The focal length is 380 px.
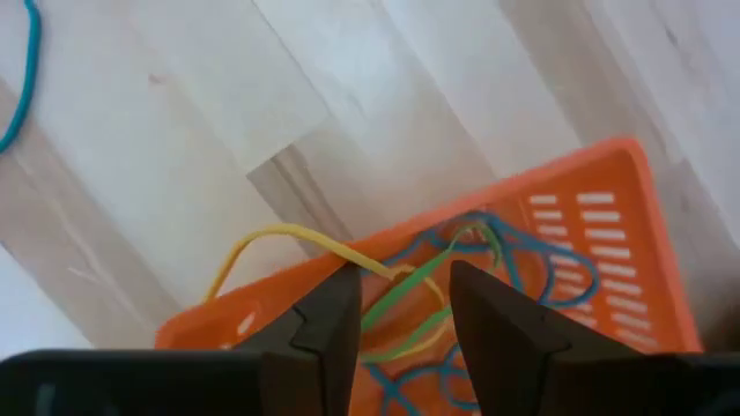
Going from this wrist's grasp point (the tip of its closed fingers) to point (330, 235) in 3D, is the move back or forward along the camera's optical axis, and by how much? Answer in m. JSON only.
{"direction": "forward", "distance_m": 0.051}

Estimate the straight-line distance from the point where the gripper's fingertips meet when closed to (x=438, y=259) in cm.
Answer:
5.5

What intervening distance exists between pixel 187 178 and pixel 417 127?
0.319 feet

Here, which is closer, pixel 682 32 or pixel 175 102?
pixel 175 102

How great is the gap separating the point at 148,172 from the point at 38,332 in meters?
0.076

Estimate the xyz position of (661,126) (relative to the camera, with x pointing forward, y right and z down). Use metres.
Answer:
(0.178, 0.139, -0.040)

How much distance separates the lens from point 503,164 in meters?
0.169

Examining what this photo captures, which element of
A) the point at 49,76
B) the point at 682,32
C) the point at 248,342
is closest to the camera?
the point at 248,342

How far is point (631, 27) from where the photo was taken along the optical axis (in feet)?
0.565

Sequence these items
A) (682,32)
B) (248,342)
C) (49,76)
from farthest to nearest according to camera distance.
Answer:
1. (682,32)
2. (49,76)
3. (248,342)

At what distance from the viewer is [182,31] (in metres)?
0.146

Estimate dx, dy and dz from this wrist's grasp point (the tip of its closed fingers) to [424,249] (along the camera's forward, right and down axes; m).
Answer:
(0.054, 0.012, -0.002)

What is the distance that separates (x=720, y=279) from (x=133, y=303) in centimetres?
27.6

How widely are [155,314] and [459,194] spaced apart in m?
0.137

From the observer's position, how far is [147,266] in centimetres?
15.1

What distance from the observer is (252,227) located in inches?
6.12

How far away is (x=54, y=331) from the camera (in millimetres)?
148

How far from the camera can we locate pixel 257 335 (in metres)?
0.064

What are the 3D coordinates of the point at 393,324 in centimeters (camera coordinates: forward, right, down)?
(16.5, 1.0, 5.0)

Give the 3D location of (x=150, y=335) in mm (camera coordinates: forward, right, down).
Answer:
(153, -91, 51)

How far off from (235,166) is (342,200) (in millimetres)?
46

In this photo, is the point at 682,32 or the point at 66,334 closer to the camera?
the point at 66,334

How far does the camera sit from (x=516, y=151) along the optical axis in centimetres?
16.9

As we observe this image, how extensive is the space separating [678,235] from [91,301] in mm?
267

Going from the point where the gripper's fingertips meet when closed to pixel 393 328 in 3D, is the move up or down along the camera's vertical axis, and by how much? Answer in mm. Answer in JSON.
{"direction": "down", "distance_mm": 34}

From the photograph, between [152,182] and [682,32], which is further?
[682,32]

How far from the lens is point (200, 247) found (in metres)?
0.153
